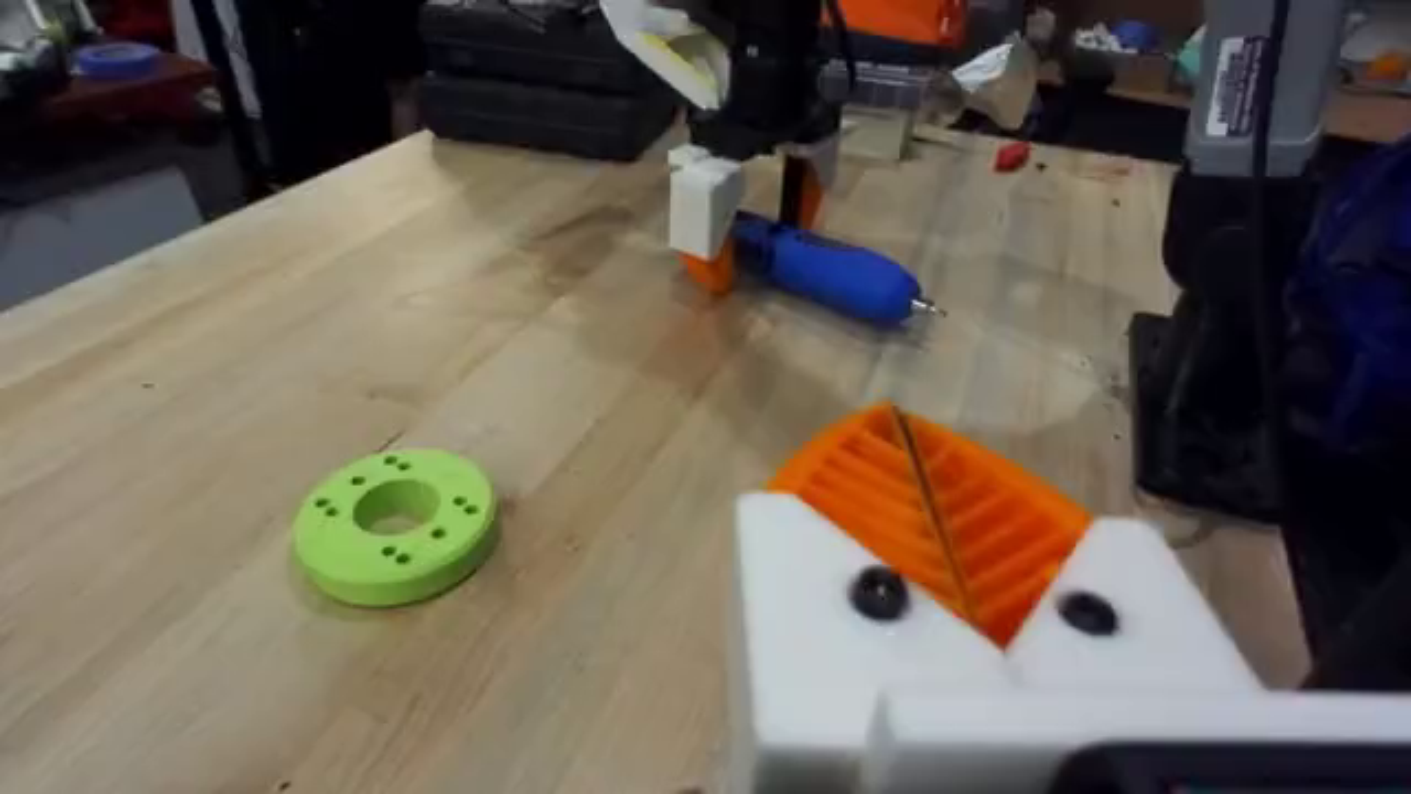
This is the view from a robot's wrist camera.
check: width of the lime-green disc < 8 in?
Yes.
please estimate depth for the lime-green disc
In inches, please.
15.3
